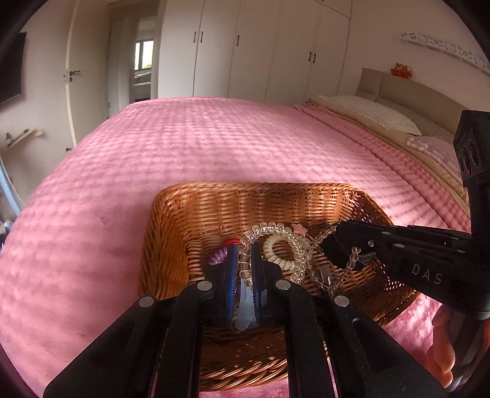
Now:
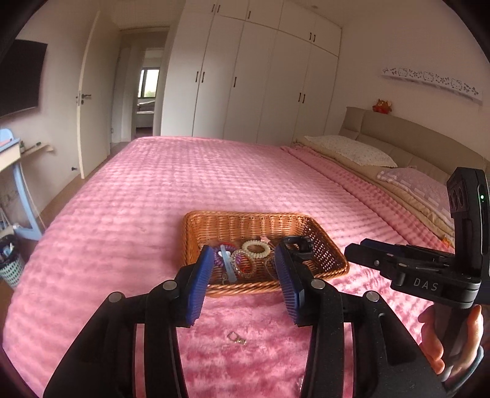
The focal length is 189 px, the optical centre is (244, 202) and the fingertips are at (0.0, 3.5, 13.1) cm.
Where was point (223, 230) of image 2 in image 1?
[228, 217]
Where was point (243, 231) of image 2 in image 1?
[262, 216]
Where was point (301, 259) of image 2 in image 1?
[361, 264]
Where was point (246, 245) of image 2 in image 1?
[271, 241]
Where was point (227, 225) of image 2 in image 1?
[235, 206]
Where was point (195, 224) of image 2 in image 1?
[178, 209]
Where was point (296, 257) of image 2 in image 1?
[356, 263]
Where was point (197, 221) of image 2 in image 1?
[181, 203]
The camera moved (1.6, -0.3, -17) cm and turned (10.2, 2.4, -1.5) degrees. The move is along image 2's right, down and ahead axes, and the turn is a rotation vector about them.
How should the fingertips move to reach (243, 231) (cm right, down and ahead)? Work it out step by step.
Match in image 1: (262, 216)
Lens distortion: small
With the camera's turn undone = (262, 216) rotated by (-10.2, -2.4, 1.5) degrees = (254, 251)
Disparity in y = 251 − 231 = 20 px
Pixels from centre = 251 − 202 = 49 px
Depth = (focal length × move down − pixels from centre × move ahead) ÷ disparity = (189 × (-0.3) − 49 × (-17)) ÷ 20 = (-56.7 − (-833)) ÷ 20 = 776.3 ÷ 20 = 38.8 cm
Right of the camera ≈ -0.4 cm
Down from the camera ≈ 6.0 cm
From the fingertips = (right, down, depth) − fingertips = (-0.4, 6.0, 38.8) − (0.0, 3.5, 13.1) = (-0.4, 2.5, 25.7) cm
If I closed now, would that point be between the fingertips? no
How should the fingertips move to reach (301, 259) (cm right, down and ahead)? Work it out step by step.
Match in image 1: (361, 264)
Lens distortion: too large to triangulate
Estimated depth ≈ 33.6 cm
Right of the camera ≈ 10.7 cm
Down from the camera ≈ 10.7 cm
From the fingertips = (right, down, depth) − fingertips = (10.7, 10.7, 33.6) − (0.0, 3.5, 13.1) = (10.7, 7.2, 20.5) cm
If I closed now, would that point be between the fingertips? no
